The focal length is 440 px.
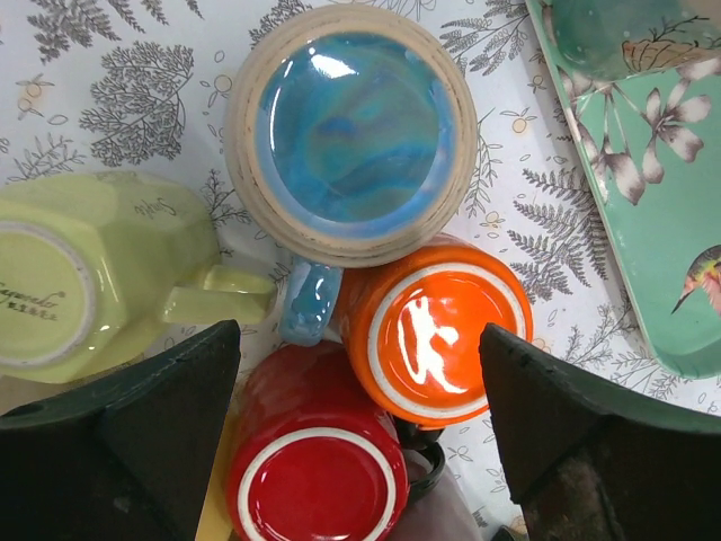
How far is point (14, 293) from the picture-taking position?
138 millimetres

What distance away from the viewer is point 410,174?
0.471 feet

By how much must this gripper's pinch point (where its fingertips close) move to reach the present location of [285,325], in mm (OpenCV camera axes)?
(-28, 0, 23)

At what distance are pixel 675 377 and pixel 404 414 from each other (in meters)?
0.232

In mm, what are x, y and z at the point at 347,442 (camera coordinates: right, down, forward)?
(-6, 72, 189)

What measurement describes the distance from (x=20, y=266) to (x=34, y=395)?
0.305 ft

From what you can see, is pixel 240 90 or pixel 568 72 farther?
pixel 568 72

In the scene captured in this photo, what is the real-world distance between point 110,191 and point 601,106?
264 millimetres

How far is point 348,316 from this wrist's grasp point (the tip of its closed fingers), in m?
0.045

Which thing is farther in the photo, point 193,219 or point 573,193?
point 573,193

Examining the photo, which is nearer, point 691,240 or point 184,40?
point 184,40

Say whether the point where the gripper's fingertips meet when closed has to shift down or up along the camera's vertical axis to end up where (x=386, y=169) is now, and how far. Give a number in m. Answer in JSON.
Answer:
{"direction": "up", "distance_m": 0.053}

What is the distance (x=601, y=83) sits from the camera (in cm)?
25.7

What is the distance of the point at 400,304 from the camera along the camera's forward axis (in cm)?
18.1

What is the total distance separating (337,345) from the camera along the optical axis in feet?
0.841

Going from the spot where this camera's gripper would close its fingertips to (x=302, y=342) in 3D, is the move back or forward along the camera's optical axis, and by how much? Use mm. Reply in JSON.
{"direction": "forward", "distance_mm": 29}

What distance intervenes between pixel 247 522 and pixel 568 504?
0.503 ft

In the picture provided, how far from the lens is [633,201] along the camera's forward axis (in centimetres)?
27.3

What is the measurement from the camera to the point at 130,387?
8.8 centimetres

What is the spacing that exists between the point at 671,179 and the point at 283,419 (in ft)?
0.894

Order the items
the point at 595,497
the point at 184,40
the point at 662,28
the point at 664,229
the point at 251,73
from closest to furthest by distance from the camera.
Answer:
the point at 595,497
the point at 251,73
the point at 662,28
the point at 184,40
the point at 664,229

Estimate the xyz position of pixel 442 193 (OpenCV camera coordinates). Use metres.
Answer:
(0.027, -0.027, 0.146)

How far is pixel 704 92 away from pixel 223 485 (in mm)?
352

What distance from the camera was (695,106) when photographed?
0.266m

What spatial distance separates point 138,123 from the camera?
234 mm

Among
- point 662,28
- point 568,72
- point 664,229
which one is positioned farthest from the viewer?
point 664,229

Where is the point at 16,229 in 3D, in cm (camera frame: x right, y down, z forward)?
(-10.7, -1.4, 13.5)
